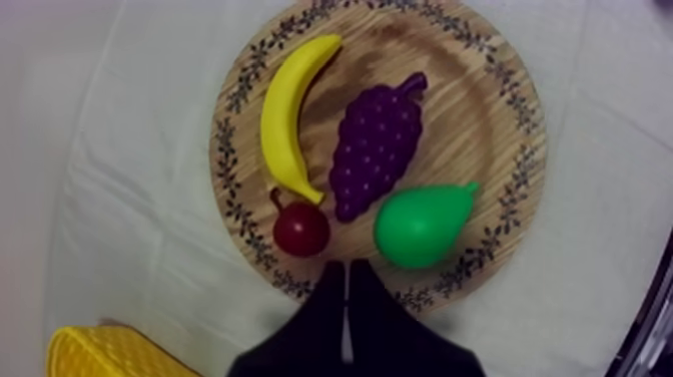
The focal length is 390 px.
Input: Please tell me the depth of the small red fruit as seen from the camera.
Output: approximately 32.9 cm
Input: nearer the camera? the banana or the green pear
Output: the green pear
Input: Estimate how far from the lens the round wooden board is.
Output: approximately 34.1 cm
Input: To pick up the green pear, how wide is it across?
Output: approximately 7.5 cm
